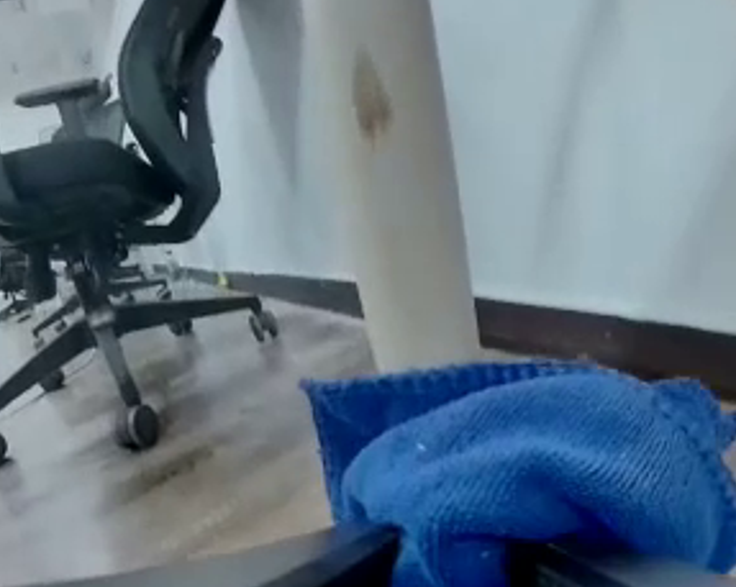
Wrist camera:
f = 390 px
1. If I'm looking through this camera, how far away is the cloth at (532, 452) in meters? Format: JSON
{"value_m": 0.075}
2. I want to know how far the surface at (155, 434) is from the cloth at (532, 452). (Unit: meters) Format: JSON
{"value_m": 0.600}
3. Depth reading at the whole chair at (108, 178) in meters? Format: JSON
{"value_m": 0.563}
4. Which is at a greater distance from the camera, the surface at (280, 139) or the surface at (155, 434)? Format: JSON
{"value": "surface at (280, 139)"}
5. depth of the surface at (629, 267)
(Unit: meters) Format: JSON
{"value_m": 0.368}
